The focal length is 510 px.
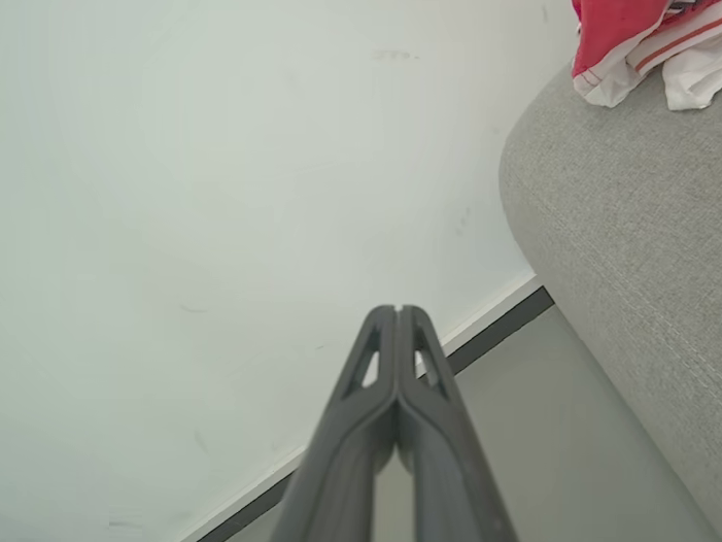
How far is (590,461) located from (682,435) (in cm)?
37.3

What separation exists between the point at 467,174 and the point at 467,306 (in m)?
0.21

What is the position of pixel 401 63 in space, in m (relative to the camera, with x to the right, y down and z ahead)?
(0.046, -0.238, 0.575)

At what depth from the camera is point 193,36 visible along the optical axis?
55.5 centimetres

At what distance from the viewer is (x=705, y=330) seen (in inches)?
8.16

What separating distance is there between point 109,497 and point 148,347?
0.36 m

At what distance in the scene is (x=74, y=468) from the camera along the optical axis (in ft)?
2.82

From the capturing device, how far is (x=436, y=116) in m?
0.61

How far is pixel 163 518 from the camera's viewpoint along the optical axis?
94.0 centimetres

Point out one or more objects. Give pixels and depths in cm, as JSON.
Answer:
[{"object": "wall", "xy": [108, 136], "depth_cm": 60.2}]

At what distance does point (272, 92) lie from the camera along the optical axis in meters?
0.58

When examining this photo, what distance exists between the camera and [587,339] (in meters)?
0.33

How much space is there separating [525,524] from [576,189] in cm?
42.6

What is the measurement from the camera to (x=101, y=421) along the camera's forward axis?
813 millimetres

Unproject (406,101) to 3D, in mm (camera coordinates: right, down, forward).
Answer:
(53, -202, 597)

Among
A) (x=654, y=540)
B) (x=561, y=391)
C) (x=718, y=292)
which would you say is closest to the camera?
(x=718, y=292)

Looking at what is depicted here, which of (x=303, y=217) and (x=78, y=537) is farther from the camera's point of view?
(x=78, y=537)

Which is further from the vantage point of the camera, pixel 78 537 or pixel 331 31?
pixel 78 537
